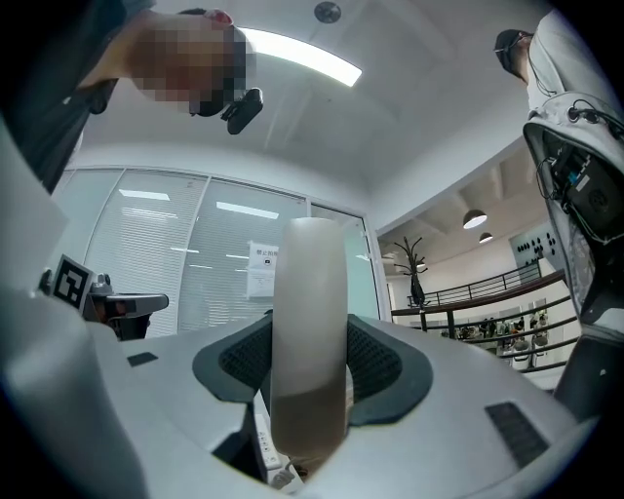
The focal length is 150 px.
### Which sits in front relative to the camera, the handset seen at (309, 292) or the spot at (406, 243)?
handset seen at (309, 292)

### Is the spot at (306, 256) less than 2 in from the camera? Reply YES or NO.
NO.

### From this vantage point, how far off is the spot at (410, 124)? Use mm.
1480

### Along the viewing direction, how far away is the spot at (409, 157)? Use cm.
157.6

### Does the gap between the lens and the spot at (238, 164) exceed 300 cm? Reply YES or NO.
NO.

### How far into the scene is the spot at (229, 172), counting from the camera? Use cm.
134.8

